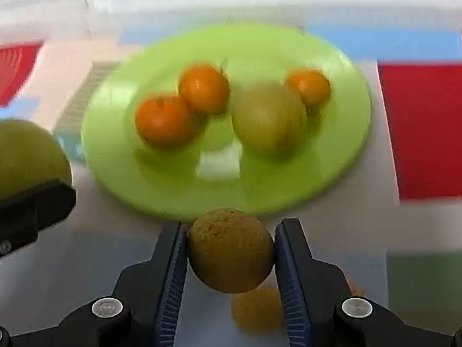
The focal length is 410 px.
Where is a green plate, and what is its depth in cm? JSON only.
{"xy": [182, 184], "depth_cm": 26.2}
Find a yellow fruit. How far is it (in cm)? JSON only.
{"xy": [230, 246], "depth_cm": 10.8}
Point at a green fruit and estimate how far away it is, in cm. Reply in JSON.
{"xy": [10, 156], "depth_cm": 13.8}
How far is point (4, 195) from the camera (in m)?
0.138
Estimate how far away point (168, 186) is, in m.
0.259
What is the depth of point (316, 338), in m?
0.069
